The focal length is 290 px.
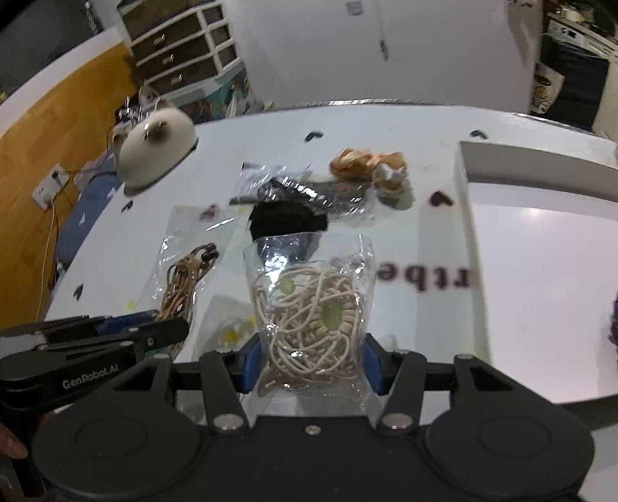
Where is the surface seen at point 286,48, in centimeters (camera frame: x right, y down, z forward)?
(-10.9, -84.3, 86.0)

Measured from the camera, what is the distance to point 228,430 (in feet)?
0.170

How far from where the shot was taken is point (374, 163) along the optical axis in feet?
1.020

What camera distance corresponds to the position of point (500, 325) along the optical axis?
0.208 metres

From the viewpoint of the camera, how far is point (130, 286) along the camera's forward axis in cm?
32.9

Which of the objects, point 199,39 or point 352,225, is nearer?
point 352,225

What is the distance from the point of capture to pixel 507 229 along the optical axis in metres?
0.254

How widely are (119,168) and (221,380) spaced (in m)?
0.528

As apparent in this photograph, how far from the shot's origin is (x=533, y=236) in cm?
24.2

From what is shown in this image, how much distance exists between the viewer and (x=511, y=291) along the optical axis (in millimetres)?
220

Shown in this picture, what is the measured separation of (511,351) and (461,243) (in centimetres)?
12.0

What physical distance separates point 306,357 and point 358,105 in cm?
47.4

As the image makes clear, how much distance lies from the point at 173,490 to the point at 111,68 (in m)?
1.493

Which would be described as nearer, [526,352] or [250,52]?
[526,352]

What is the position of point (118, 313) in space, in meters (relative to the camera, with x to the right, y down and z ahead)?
(-0.257, 0.058, 0.308)

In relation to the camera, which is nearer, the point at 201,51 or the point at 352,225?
the point at 352,225

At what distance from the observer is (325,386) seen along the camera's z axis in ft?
0.400
